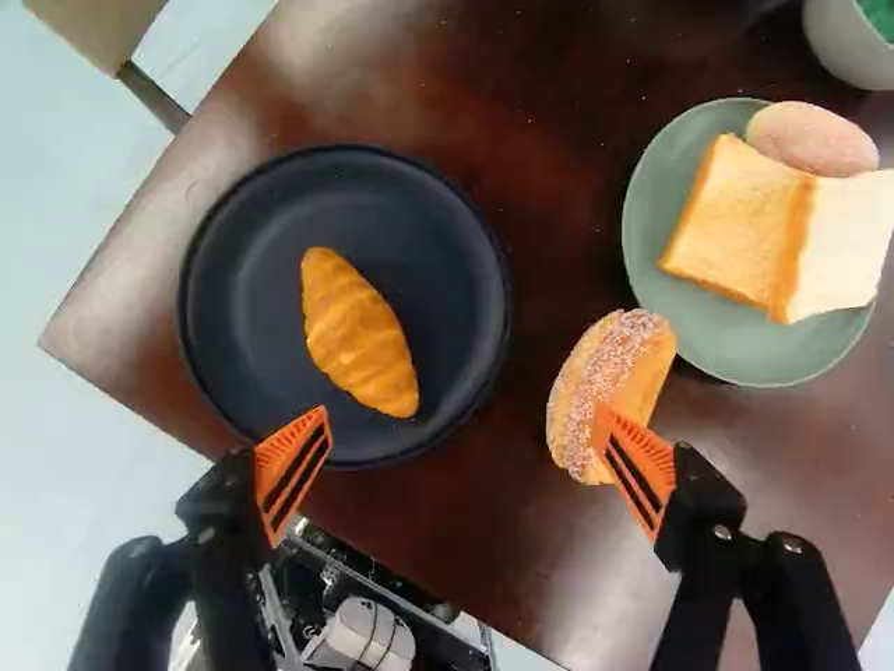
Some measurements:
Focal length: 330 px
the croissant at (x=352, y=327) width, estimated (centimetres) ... 6.6
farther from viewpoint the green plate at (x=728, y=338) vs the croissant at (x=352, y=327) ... green plate
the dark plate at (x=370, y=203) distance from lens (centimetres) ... 27.8
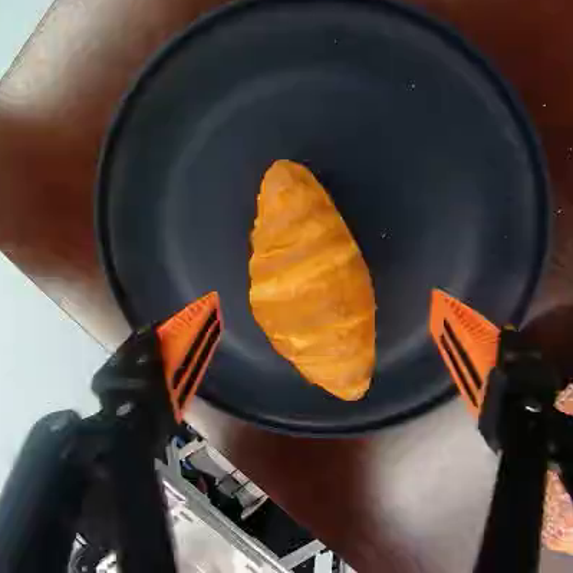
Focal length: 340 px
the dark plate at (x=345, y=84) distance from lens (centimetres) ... 18.6
